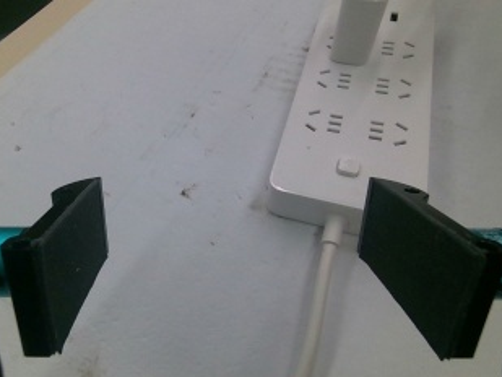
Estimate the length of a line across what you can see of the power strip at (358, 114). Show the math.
Actual span ≈ 8.7 cm
Opposite edges: (290, 112), (430, 118)
Span in the image = √((430 - 290)² + (118 - 112)²) = 140 px
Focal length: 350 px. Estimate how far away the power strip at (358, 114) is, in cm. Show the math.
Depth = focal length × actual span / span in the image = 350 × 8.7 / 140 = 21.7 cm
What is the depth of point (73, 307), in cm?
8.7
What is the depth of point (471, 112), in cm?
25.7
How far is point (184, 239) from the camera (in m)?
0.23
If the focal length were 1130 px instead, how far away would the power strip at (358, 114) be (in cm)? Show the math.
Depth = focal length × actual span / span in the image = 1130 × 8.7 / 140 = 70.2 cm
